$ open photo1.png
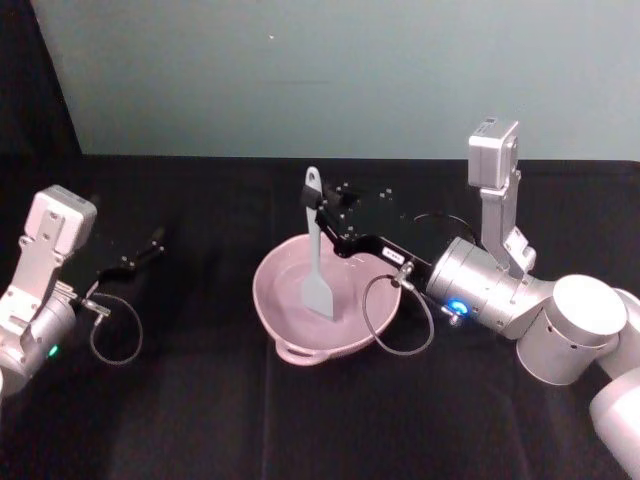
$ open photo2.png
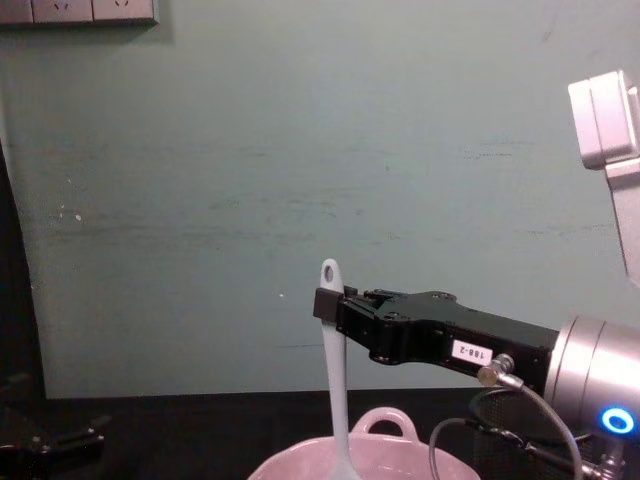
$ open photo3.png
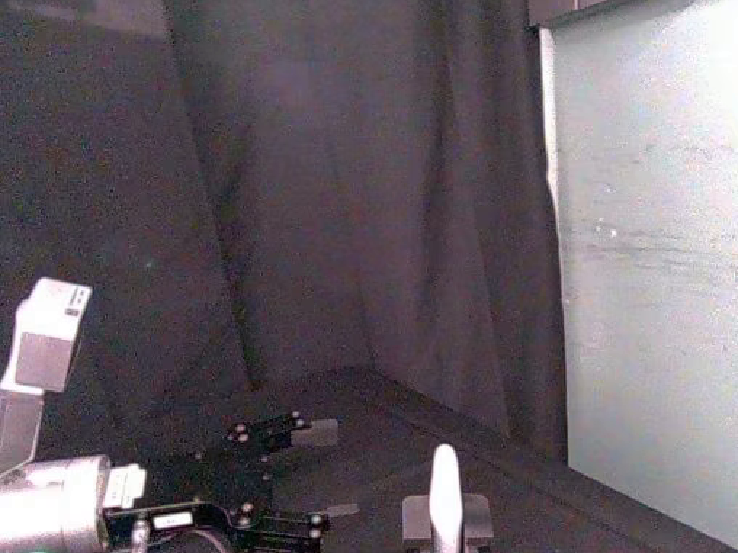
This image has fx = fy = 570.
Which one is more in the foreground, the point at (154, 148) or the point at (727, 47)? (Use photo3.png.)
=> The point at (727, 47).
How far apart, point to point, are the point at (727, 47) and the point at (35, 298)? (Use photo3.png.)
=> 71.0 cm.
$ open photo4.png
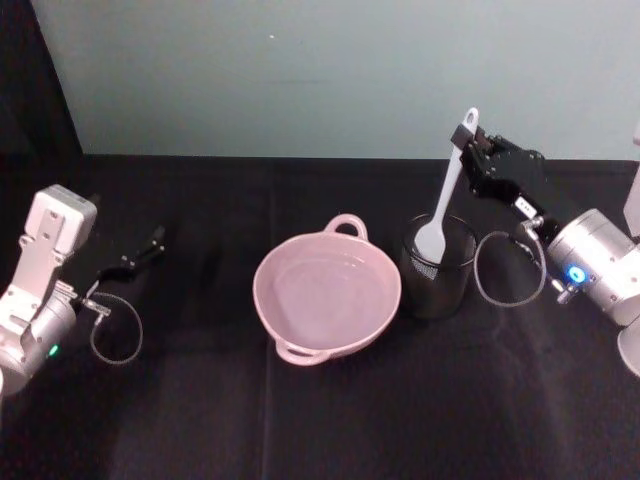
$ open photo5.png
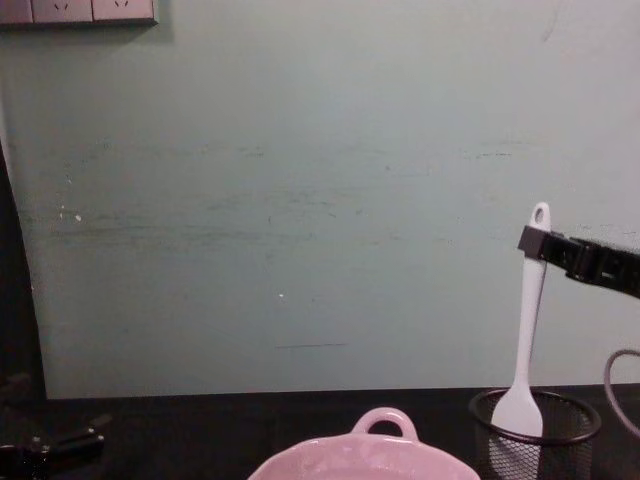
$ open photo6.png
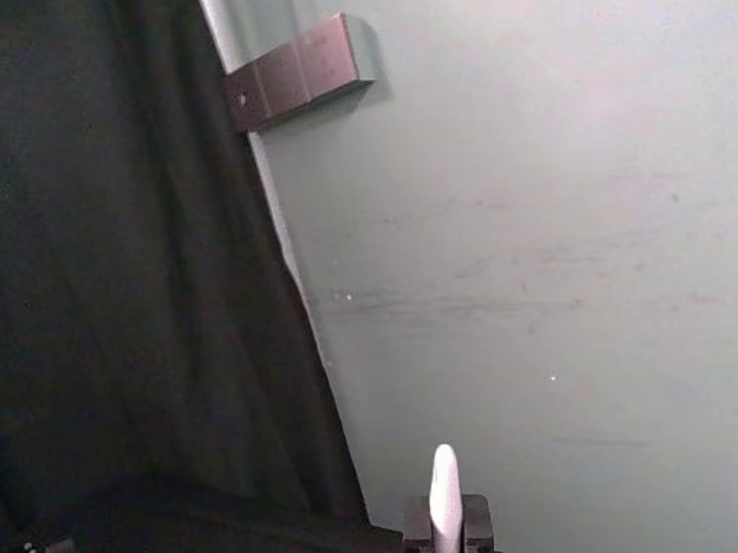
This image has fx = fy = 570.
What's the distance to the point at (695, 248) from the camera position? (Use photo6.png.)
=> 59.9 cm.
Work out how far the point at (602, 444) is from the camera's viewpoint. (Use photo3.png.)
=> 88.3 cm.
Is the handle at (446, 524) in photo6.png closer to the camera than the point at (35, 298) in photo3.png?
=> Yep.
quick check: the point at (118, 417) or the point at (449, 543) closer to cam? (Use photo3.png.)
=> The point at (449, 543).
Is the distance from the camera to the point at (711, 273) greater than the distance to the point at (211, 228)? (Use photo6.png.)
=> Nope.
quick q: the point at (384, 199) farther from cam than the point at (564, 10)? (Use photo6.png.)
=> Yep.
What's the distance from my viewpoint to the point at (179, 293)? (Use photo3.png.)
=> 79.2 cm.
